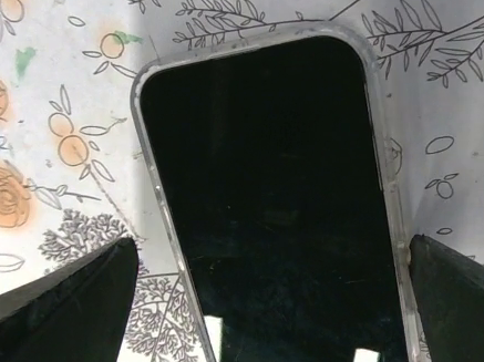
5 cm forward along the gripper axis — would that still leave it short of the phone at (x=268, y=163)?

no

